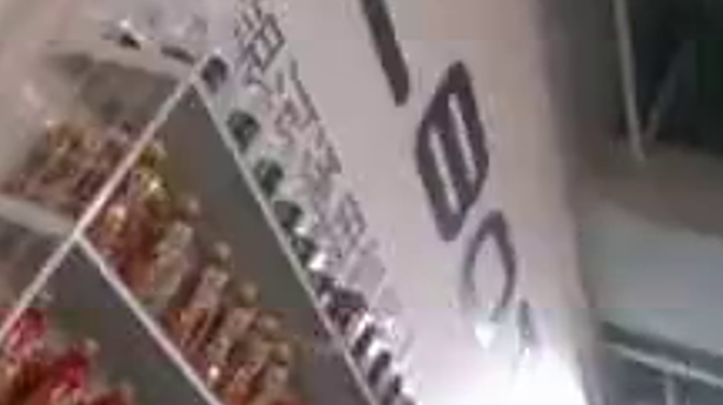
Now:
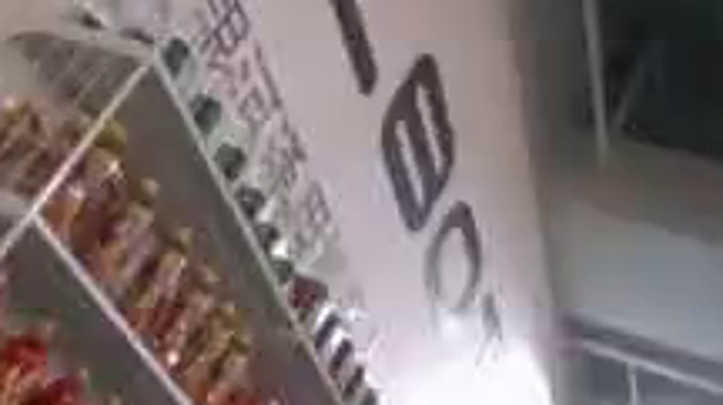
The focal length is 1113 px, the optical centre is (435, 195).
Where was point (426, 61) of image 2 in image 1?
[459, 70]
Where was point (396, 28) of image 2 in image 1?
[428, 38]
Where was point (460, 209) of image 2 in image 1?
[494, 217]
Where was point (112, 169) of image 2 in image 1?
[152, 187]
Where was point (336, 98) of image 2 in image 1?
[370, 110]
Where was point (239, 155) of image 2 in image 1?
[276, 169]
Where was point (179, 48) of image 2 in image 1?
[217, 66]
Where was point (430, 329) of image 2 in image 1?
[466, 338]
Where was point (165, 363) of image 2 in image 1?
[206, 377]
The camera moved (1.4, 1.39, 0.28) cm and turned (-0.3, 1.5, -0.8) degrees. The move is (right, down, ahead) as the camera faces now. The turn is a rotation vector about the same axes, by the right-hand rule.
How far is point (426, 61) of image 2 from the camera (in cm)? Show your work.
Same point in image 1: (459, 70)
Lens distortion: small
Without the rotation = (459, 70) rotated by (0.3, -1.5, 0.8) degrees = (432, 64)
Parallax in x = 432 - 426 = 6 px, too small to triangulate
Depth ≈ 362.4 cm
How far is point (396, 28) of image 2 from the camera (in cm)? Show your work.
Same point in image 1: (428, 38)
Lens distortion: small
Without the rotation = (428, 38) rotated by (0.3, -1.5, 0.8) degrees = (401, 32)
Parallax in x = 401 - 396 = 5 px, too small to triangulate
Depth ≈ 337.9 cm
